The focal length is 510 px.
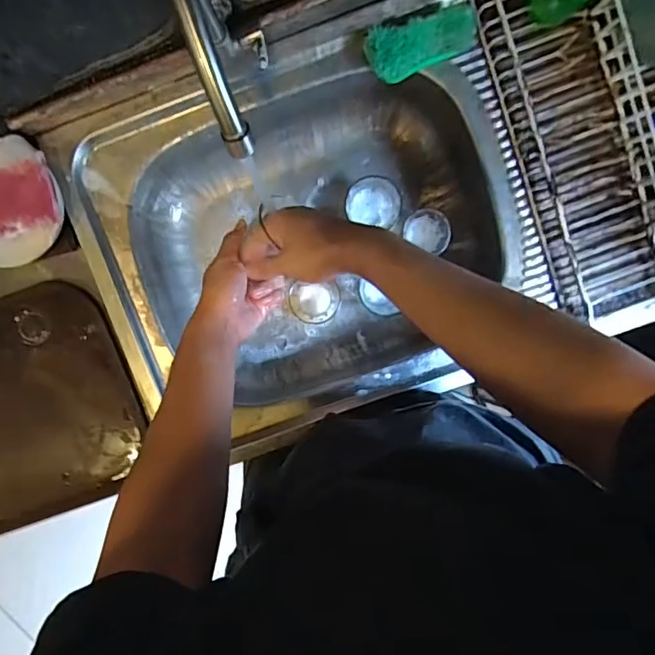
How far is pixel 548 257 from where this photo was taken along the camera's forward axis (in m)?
0.682

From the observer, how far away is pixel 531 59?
0.676m

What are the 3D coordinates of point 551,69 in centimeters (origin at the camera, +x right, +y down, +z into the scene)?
(26.6, -30.5, 65.9)

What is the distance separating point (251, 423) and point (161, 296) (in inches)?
8.59

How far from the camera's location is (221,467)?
1.433 feet

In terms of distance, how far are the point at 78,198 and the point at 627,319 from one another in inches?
29.00

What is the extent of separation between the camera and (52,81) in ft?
1.834

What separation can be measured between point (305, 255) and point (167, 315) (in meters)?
0.309

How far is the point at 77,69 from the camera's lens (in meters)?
0.558

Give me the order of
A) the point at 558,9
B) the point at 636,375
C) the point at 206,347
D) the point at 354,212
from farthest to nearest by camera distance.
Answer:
the point at 354,212 > the point at 558,9 > the point at 206,347 > the point at 636,375

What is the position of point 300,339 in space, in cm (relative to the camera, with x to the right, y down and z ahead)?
(-4.3, 2.0, 79.8)

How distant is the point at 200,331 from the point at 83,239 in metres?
0.259

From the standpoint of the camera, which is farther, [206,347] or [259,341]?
[259,341]

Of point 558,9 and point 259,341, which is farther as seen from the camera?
point 259,341

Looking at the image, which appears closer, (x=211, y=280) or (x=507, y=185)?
(x=211, y=280)

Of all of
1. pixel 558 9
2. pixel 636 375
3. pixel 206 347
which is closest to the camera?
pixel 636 375

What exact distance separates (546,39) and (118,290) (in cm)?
60.9

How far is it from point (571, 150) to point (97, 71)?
1.860 feet

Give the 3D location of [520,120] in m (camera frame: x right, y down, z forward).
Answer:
(0.232, -0.248, 0.662)

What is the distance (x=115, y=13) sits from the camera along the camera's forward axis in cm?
49.2

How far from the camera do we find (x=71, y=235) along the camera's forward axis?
0.652 metres

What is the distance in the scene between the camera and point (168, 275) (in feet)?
2.417

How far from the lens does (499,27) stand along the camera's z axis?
64.8 centimetres
